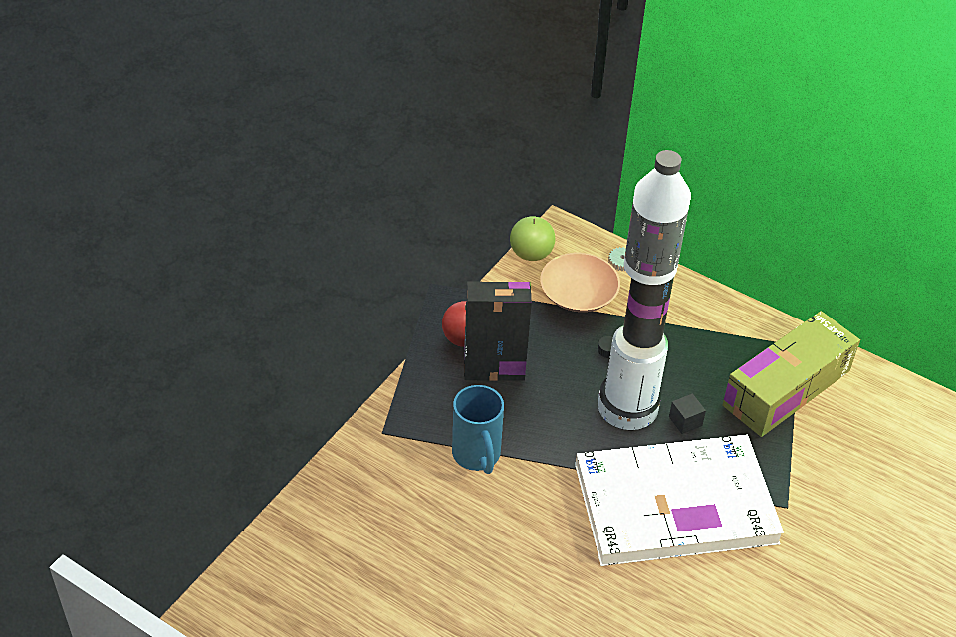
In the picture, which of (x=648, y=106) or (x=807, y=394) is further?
(x=648, y=106)

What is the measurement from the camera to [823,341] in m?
2.016

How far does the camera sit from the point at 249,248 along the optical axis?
3.100m

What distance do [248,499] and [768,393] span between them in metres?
1.104

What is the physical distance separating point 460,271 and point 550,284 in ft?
3.055

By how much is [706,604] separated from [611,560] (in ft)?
0.426

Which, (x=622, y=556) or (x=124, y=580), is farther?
(x=124, y=580)

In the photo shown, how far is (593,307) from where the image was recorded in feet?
6.997

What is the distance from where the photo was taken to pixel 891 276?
7.719 feet

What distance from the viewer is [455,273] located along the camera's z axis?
3.069m

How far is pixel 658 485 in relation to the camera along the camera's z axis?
6.195 ft

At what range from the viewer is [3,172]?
3.239 metres

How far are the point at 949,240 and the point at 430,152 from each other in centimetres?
140.8

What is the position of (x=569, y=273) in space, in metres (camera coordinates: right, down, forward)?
(0.139, -0.069, 2.178)

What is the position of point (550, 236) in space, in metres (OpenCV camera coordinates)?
(0.110, -0.125, 2.173)

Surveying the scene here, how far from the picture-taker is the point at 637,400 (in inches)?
76.19

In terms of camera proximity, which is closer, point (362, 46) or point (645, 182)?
point (645, 182)
